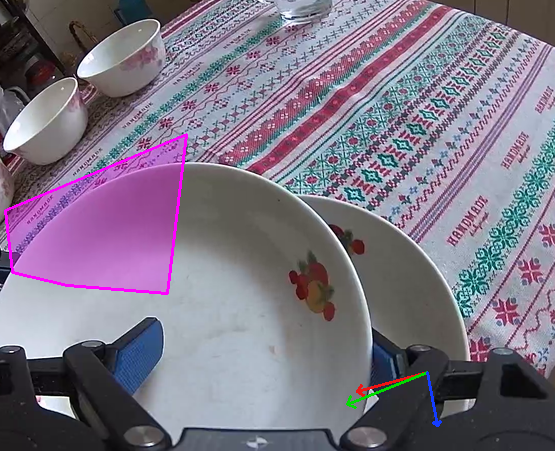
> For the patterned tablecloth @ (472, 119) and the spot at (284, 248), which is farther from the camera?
the patterned tablecloth @ (472, 119)
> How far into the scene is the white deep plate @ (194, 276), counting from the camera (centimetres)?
16.5 cm
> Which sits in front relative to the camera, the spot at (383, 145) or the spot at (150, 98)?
the spot at (383, 145)
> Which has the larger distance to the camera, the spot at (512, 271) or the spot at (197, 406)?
the spot at (512, 271)
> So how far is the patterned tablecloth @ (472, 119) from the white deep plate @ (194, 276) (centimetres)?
21.6 cm
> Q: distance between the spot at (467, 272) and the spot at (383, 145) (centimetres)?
10.5 cm
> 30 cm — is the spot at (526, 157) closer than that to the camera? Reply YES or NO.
YES
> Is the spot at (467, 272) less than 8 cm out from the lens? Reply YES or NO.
NO
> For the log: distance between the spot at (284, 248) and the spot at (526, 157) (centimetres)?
18.6 cm
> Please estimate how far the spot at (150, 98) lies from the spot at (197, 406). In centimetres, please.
32.6 cm
